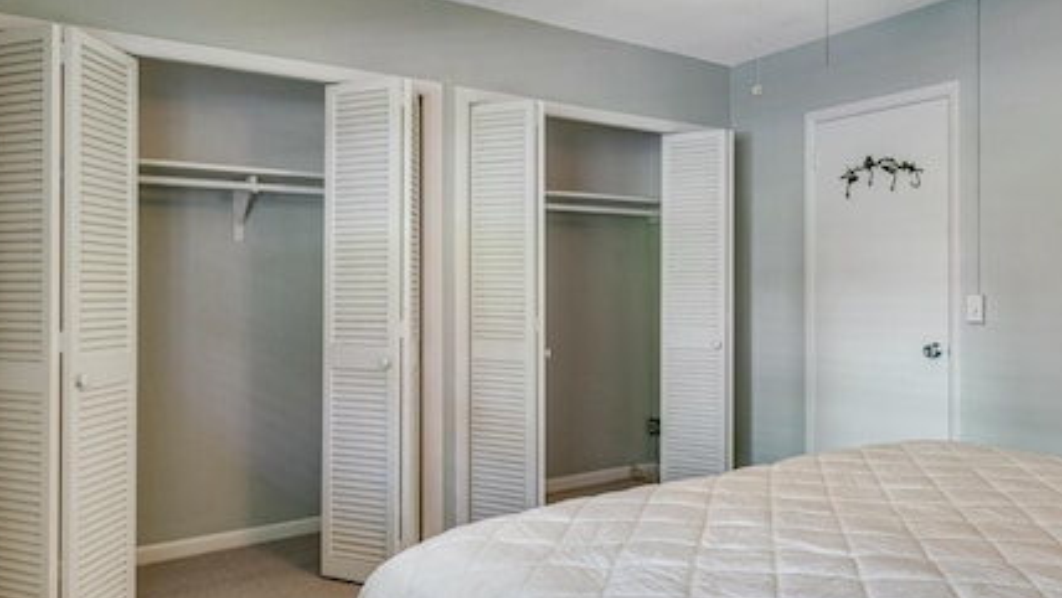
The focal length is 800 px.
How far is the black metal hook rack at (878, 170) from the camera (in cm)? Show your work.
Edges: (839, 180), (924, 168)
Physical size ≈ 40.7 cm
Apparent size = √((924 − 839)² + (180 − 168)²) = 86 px
Depth = focal length × physical size ÷ apparent size = 800 × 40.7 ÷ 86 = 378.6 cm
